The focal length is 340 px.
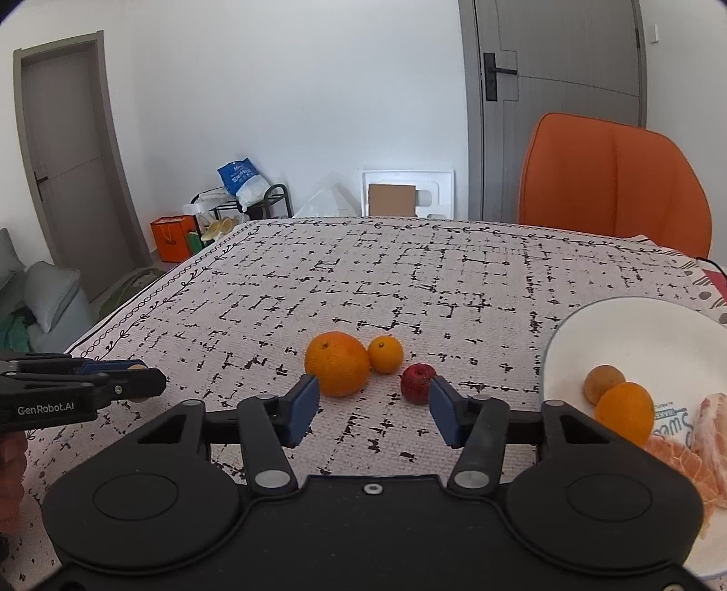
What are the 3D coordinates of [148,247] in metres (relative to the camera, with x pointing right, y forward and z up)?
(-1.849, 2.328, 0.429)

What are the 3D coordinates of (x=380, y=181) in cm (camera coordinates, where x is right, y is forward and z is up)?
(3.5, 164.9, 59.9)

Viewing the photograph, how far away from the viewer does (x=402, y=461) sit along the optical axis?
0.167 meters

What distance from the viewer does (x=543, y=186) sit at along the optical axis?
535mm

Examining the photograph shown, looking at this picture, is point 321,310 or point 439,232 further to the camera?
point 439,232

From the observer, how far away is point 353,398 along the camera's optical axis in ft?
0.685

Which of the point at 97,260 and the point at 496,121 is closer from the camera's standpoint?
the point at 496,121

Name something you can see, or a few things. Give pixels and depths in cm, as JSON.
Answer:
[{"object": "patterned cloth", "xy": [409, 273], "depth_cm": 32.6}, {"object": "white bowl", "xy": [591, 328], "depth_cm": 19.1}, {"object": "brown fruit", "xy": [605, 383], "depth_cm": 15.6}, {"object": "orange chair", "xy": [614, 182], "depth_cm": 54.9}, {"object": "small red fruit", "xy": [418, 383], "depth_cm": 19.2}]

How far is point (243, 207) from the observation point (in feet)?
5.674

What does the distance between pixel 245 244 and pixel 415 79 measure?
134.9 centimetres

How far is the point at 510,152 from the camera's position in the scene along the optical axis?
137.1 cm

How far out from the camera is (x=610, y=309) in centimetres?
19.6

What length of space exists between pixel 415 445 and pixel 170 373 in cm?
19.9

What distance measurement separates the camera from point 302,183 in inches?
71.10

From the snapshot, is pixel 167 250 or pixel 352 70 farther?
pixel 167 250

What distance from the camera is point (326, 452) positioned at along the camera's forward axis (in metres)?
0.176

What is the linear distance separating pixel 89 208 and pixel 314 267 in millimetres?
2555

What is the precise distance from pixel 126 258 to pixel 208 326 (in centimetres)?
270.7
